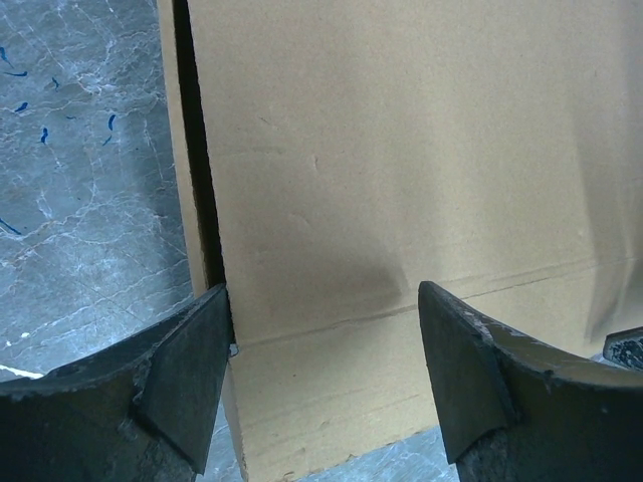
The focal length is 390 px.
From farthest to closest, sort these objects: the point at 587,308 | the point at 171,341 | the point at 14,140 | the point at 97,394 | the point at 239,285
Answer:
the point at 587,308
the point at 14,140
the point at 239,285
the point at 171,341
the point at 97,394

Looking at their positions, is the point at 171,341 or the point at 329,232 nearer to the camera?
the point at 171,341

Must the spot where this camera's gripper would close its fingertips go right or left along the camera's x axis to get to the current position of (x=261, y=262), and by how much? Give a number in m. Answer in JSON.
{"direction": "left", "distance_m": 0.021}

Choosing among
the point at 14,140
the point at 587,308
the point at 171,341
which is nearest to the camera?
the point at 171,341

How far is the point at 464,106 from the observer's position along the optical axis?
16.9 cm

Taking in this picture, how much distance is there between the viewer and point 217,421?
21.2 cm

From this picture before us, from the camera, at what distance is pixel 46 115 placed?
170 millimetres

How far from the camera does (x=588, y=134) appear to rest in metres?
0.20

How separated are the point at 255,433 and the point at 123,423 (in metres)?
0.08

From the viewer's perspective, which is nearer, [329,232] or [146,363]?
[146,363]

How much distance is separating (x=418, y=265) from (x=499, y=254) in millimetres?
44

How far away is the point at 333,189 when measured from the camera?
14.8 cm

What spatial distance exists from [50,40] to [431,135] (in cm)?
16.8

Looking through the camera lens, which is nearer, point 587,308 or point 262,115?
point 262,115

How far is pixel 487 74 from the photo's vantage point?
0.568 ft

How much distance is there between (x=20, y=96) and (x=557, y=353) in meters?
0.22

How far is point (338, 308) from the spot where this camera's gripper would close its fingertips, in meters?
0.01

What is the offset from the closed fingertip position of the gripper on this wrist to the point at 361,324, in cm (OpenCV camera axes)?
(1.6, 1.4, 0.5)

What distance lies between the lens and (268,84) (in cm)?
13.8

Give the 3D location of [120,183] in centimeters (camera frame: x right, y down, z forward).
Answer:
(-9.7, -2.7, 18.3)

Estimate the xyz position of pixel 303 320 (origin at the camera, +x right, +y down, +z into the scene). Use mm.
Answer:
(-9, 30, 146)

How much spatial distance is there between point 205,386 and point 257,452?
0.05 metres

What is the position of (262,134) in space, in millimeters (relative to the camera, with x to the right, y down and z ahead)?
(-23, -37, 138)

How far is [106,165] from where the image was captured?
0.18 meters

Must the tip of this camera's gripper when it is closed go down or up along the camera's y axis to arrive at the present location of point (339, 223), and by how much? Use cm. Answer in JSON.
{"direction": "up", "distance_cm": 2.6}

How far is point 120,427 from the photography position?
0.225 feet
